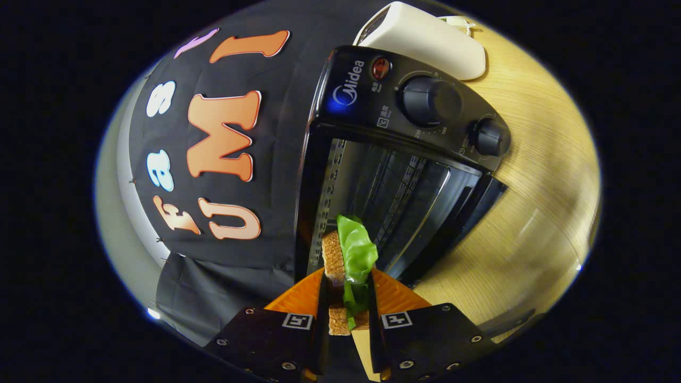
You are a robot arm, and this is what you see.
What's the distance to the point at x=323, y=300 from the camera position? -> 0.086 m.
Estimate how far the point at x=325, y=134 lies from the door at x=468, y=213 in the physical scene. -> 0.158 m.
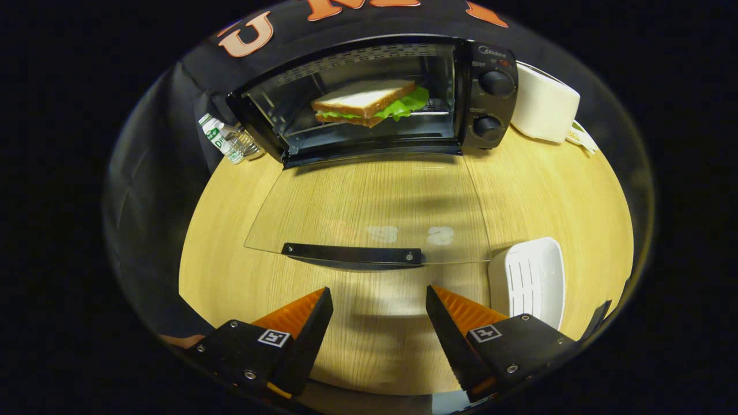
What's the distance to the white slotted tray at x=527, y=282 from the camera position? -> 0.101 m.
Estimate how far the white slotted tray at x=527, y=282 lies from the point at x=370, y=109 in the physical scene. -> 0.219 m.
